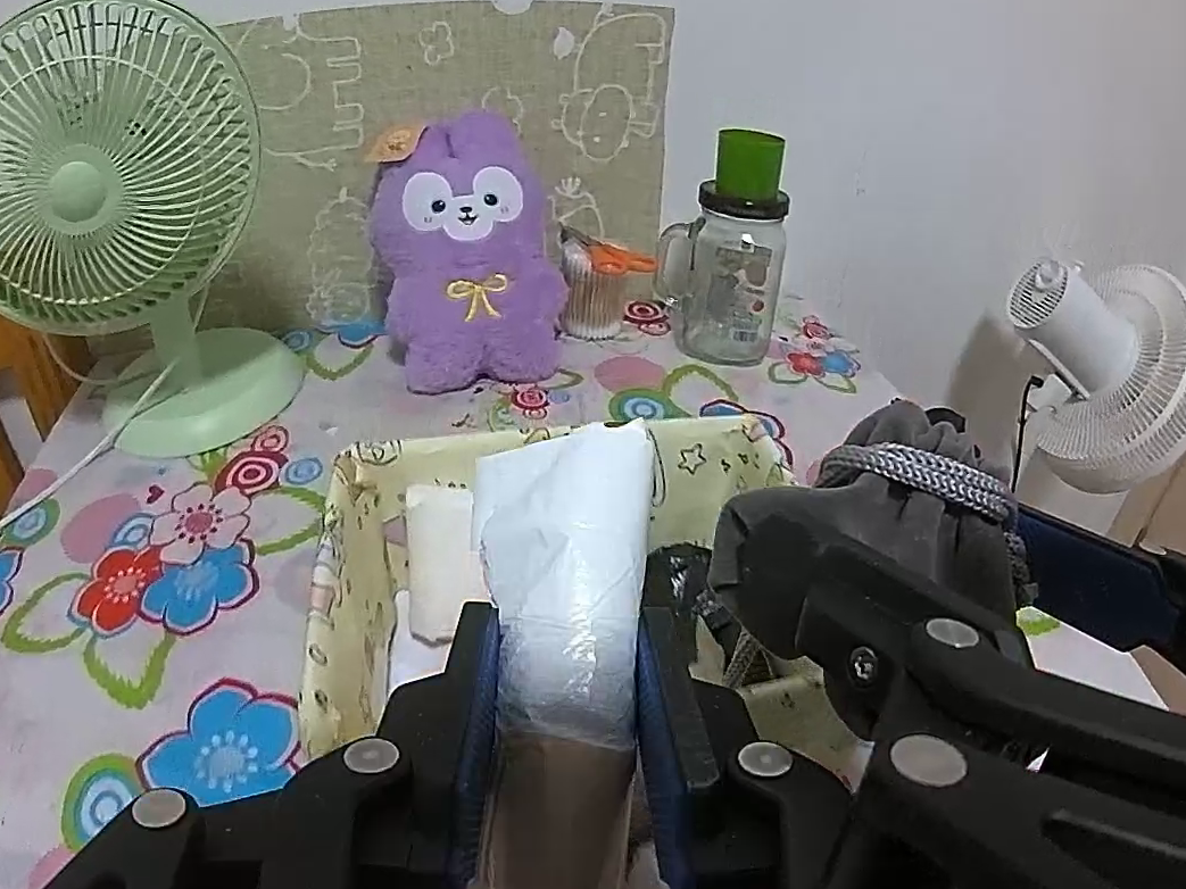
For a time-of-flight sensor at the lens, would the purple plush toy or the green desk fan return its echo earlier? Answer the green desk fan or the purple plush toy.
the green desk fan
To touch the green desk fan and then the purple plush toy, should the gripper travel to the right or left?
right
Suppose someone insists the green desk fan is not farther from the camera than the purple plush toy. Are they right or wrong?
right
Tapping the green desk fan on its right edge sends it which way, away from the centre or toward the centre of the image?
away from the centre
